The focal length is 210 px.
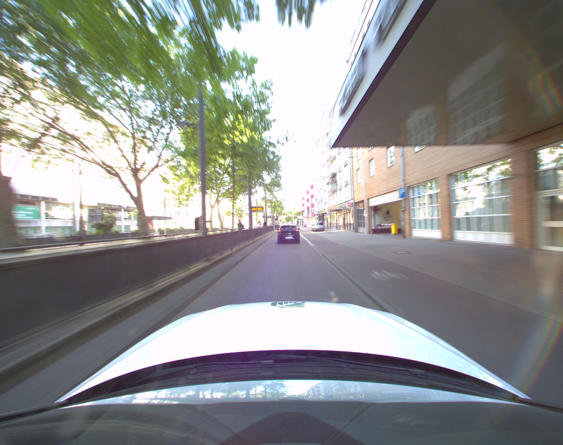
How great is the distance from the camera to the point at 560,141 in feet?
23.0

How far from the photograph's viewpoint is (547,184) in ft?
25.6

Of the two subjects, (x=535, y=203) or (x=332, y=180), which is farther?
(x=332, y=180)

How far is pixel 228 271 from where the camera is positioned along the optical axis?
267 inches

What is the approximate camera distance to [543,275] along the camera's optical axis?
15.8 feet

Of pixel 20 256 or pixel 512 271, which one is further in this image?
pixel 20 256

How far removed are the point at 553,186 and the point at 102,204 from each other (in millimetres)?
61193

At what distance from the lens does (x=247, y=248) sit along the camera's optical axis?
12.1 meters

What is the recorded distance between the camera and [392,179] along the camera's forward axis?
1780 cm

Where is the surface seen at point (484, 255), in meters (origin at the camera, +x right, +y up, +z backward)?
(7.35, -1.17, -7.51)

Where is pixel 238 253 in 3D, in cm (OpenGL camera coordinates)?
(-203, -144, -1009)

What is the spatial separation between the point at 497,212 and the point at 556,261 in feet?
13.2

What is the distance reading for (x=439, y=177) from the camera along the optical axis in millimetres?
12390

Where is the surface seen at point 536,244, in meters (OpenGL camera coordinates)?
(9.75, -0.81, -7.86)

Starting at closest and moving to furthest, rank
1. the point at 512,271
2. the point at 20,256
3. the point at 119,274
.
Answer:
1. the point at 119,274
2. the point at 512,271
3. the point at 20,256

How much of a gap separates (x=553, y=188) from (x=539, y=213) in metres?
0.97

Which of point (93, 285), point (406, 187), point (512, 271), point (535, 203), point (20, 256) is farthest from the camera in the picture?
point (406, 187)

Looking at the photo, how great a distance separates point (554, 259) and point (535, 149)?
426cm

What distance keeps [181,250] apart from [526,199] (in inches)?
486

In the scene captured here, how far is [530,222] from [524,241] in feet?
2.48

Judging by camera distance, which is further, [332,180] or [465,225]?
[332,180]

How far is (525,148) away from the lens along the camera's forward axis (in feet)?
26.1

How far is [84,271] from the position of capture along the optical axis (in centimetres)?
269
